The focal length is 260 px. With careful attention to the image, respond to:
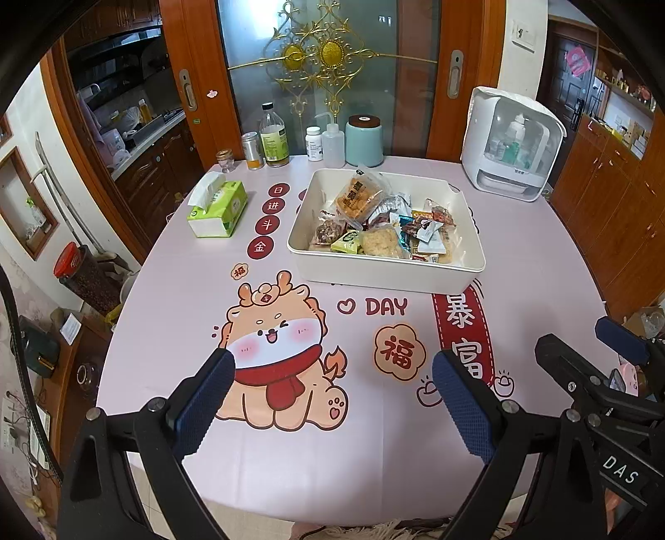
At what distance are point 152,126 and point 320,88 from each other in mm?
1350

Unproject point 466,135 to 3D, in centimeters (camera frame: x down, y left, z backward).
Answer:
(-43.2, -40.2, -58.9)

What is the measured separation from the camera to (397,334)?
0.387m

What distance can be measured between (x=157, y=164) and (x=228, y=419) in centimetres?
163.8

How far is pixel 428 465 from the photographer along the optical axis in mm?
265

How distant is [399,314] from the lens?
407 millimetres

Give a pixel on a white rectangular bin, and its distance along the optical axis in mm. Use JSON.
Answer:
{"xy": [376, 272], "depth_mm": 394}

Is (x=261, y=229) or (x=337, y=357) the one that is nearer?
(x=337, y=357)

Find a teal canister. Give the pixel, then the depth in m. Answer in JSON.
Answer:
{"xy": [365, 139], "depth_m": 0.604}

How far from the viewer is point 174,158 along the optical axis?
1.395 meters

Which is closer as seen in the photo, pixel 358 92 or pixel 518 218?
pixel 518 218

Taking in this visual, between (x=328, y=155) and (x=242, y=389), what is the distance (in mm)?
611

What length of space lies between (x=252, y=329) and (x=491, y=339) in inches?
15.90

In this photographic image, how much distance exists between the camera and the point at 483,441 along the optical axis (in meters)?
0.061

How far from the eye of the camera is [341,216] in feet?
1.607

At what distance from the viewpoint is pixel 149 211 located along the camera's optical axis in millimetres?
1234

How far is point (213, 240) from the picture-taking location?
0.530 meters

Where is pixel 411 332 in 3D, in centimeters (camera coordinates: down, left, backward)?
(8.1, -12.7, -38.7)

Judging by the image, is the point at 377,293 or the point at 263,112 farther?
the point at 263,112

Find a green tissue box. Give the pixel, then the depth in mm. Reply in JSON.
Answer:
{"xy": [216, 206], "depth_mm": 495}

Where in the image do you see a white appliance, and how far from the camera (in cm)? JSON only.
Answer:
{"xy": [511, 143], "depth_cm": 48.2}
